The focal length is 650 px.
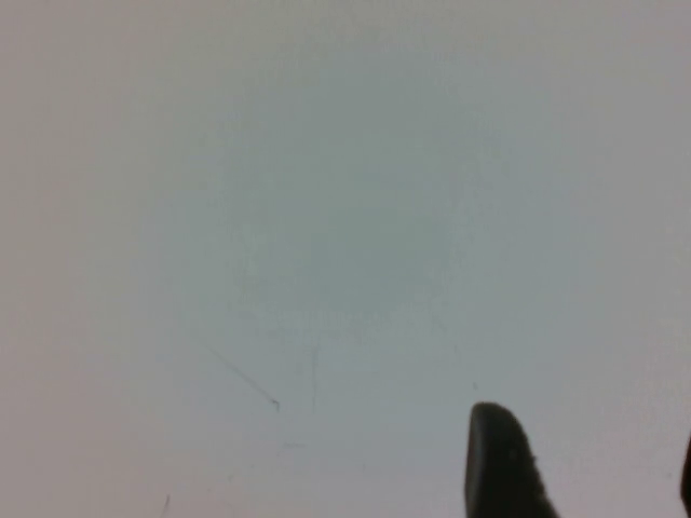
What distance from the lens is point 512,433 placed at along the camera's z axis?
101mm

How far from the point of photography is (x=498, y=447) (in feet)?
0.31

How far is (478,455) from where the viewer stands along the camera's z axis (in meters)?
0.09
